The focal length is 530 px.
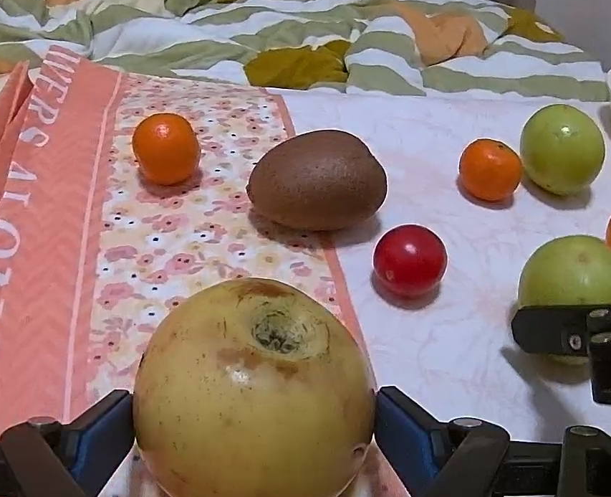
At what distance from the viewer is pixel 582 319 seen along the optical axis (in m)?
0.166

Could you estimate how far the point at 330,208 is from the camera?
238 millimetres

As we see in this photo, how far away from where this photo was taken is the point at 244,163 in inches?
11.51

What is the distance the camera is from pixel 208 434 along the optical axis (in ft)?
0.377

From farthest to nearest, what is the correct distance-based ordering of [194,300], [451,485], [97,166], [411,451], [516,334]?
[97,166], [516,334], [194,300], [411,451], [451,485]

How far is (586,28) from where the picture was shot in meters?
1.176

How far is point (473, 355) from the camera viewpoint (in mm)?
213

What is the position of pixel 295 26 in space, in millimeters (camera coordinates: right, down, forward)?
(-12, -392, 888)

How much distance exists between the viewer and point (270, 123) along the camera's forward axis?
0.325 metres

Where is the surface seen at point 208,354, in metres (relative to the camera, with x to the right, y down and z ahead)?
(-0.022, 0.025, 0.122)

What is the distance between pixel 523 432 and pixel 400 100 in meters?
0.252

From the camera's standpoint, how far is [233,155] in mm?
298

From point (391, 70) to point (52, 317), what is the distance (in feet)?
2.051

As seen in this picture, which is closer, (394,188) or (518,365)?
(518,365)

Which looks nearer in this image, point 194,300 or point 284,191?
point 194,300

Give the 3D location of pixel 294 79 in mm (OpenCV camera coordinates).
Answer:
(-14, -241, 742)

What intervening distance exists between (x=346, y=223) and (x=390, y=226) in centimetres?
3.2

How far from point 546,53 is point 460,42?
20.9 centimetres

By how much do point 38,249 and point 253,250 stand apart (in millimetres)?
102

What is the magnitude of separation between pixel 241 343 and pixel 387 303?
0.383 ft

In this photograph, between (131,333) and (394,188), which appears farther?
(394,188)

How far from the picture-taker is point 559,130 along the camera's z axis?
0.283 meters

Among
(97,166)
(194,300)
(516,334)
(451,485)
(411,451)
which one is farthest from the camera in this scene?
(97,166)
